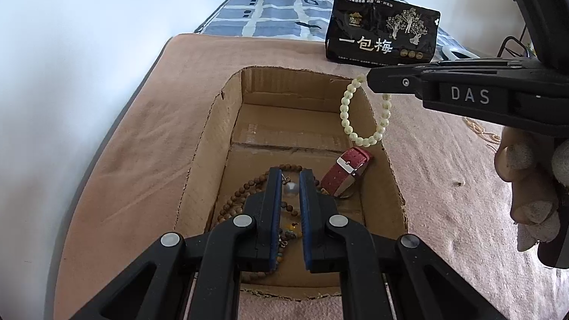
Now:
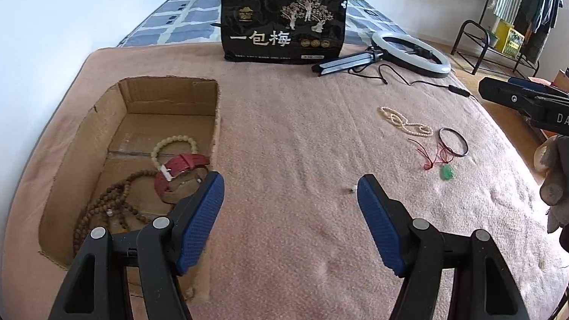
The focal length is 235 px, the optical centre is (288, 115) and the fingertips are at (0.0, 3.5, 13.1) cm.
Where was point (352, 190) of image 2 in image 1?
[460, 183]
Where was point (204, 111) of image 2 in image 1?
[328, 108]
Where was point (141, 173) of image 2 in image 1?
[282, 168]
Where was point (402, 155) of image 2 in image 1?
[485, 157]
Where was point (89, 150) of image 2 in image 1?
[216, 140]
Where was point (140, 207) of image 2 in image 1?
[295, 205]
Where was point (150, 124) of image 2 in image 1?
[272, 116]
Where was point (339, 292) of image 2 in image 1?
[462, 264]
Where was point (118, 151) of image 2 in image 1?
[245, 143]
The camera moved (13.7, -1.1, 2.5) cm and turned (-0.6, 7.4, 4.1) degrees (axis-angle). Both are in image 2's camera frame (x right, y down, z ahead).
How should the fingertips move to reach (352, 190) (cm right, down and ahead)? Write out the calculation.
Same point in image 1: (460, 183)
Lens distortion: too large to triangulate
Depth by eye ≈ 25.8 cm
Right of the camera ≈ 7.5 cm
Down from the camera ≈ 8.7 cm
From the fingertips = (right, down, depth) - fingertips = (7.5, 8.7, 25.8) - (0.0, 3.5, 13.1) = (7.5, 5.2, 12.7) cm
Between the fingers? no
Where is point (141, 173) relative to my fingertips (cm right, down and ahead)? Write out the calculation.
Same point in image 1: (282, 168)
Lens distortion: too large to triangulate
Depth by eye ≈ 23.0 cm
Right of the camera ≈ -17.2 cm
Down from the camera ≈ 6.8 cm
From the fingertips = (right, down, depth) - fingertips = (-17.2, 6.8, 23.0) - (0.0, 3.5, 13.1) = (-17.2, 3.3, 9.9) cm
Between the fingers? no
